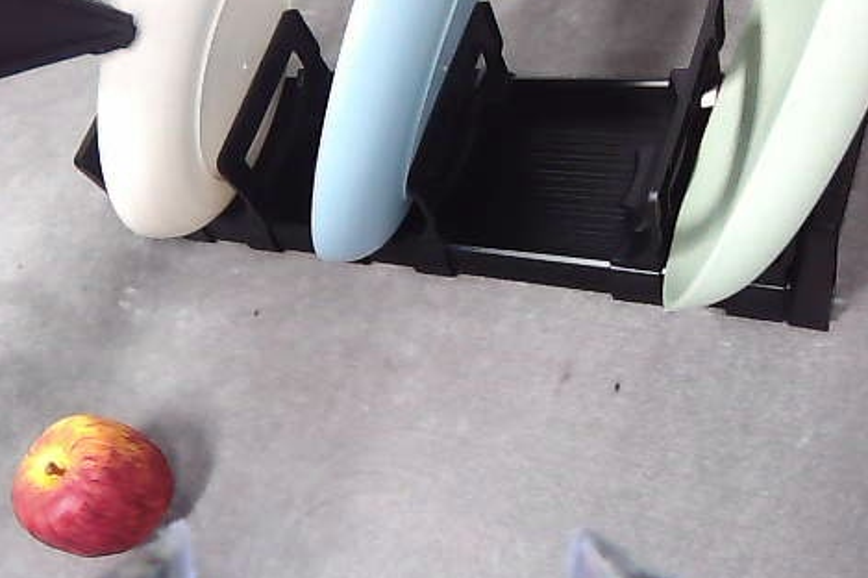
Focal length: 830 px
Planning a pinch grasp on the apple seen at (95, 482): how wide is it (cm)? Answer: 7.5 cm
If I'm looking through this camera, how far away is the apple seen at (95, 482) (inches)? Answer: 16.4 in
